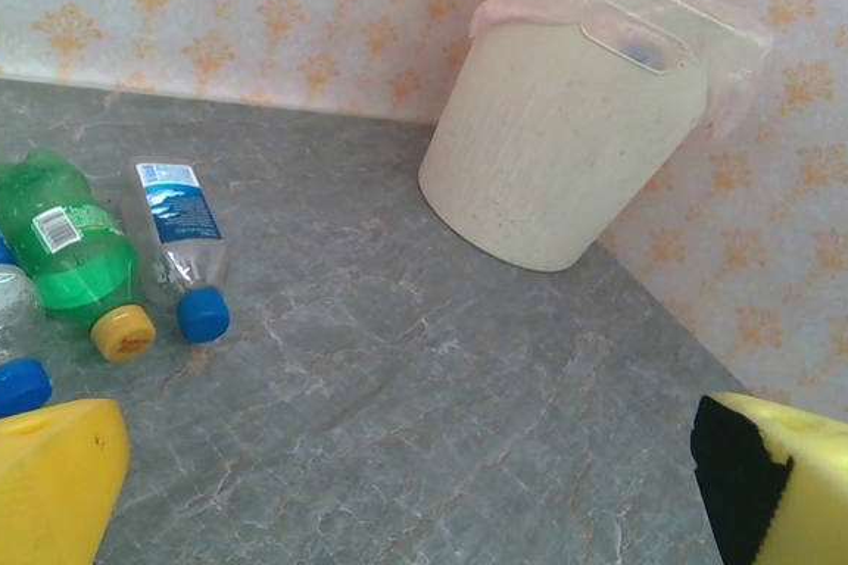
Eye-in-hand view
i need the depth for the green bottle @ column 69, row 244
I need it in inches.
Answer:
It's roughly 12.9 in from the lens.
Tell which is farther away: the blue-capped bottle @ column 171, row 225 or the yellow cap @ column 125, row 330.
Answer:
The blue-capped bottle is farther.
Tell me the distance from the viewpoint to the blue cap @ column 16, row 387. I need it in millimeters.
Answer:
Estimated at 281 mm.
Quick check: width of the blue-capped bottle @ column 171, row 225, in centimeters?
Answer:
I'd put it at 5.1 cm.
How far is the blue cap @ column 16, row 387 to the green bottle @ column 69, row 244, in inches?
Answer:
I get 3.3 in.
